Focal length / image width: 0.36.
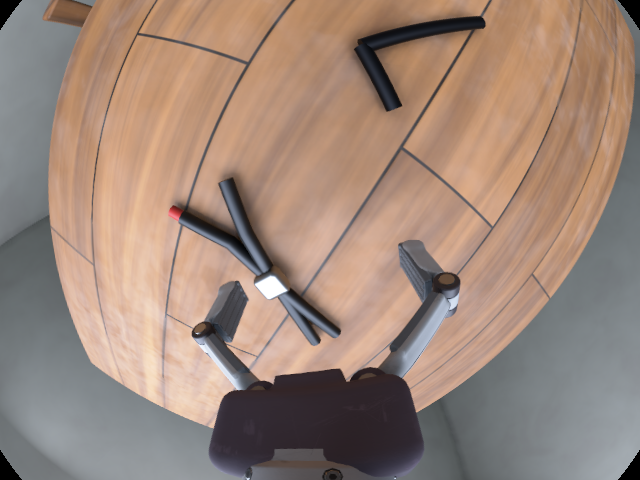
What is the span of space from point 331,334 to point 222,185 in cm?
16.1

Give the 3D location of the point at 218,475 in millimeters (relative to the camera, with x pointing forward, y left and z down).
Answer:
(484, 387, 898)

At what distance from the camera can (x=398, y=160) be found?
149 millimetres

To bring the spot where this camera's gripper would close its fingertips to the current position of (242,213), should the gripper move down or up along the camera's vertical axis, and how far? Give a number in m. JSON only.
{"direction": "up", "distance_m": 0.037}

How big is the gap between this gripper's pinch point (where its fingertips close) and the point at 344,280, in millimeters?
70

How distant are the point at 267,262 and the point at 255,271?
0.041 feet

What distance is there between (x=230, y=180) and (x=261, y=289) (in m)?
0.09

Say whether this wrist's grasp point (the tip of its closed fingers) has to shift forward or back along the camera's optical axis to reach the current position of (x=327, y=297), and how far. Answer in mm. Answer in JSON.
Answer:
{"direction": "forward", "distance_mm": 72}

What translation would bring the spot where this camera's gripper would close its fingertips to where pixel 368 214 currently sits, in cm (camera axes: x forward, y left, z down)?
(3.9, -3.7, -3.8)

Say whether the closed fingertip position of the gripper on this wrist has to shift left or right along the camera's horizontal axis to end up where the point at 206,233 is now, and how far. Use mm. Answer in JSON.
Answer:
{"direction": "left", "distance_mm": 84}

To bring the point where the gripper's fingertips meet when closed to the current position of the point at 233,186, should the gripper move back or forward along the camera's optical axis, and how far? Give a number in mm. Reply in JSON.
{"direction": "forward", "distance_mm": 20}

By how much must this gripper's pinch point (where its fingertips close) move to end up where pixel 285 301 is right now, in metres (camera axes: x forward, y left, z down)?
(0.059, 0.028, 0.033)

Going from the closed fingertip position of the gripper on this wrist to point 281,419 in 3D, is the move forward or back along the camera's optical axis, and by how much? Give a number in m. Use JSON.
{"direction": "back", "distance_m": 0.085}

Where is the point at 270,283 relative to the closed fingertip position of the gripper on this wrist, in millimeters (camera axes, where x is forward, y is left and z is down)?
(43, 37, 15)

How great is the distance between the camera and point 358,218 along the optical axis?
168 millimetres

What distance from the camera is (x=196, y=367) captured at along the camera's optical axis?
262 millimetres

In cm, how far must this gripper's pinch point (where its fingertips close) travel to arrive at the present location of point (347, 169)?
7.4

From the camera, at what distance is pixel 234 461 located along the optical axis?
34 mm

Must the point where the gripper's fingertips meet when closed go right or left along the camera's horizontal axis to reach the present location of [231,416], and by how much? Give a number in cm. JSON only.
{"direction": "left", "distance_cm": 2.2}

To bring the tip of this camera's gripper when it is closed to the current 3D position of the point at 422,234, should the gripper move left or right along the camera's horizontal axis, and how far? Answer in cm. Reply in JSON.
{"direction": "right", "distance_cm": 8.4}
